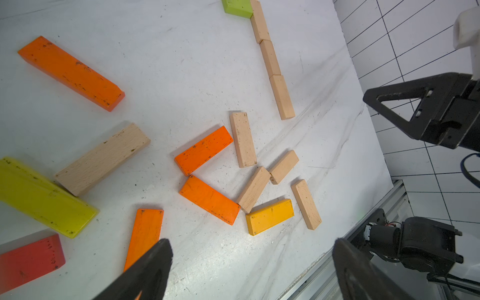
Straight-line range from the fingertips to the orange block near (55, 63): 27 centimetres.
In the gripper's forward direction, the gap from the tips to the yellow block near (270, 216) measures 14 centimetres.
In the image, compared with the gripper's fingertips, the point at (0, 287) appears lower.
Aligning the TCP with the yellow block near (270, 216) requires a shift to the right.
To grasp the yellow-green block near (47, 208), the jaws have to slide left.
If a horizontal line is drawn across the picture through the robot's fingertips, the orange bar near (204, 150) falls above it.
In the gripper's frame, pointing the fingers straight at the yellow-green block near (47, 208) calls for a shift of 19 centimetres left and 3 centimetres down.
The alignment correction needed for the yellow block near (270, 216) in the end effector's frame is 4 centimetres right and 13 centimetres down.
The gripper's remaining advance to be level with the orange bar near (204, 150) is 16 centimetres.
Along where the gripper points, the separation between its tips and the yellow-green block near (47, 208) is 6 centimetres.
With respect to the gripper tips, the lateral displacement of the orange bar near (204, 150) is 6 centimetres left.
